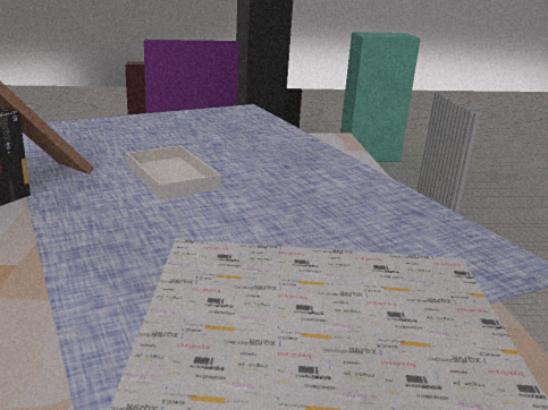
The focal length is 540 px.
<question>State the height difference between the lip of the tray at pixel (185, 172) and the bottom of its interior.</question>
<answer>12mm</answer>
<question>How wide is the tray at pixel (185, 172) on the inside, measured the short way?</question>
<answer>56mm</answer>
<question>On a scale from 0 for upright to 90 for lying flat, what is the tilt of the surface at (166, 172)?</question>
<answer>90 deg</answer>
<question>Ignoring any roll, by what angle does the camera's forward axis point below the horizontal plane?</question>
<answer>25 deg</answer>
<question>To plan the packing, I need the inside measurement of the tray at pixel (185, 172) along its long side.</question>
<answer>89mm</answer>
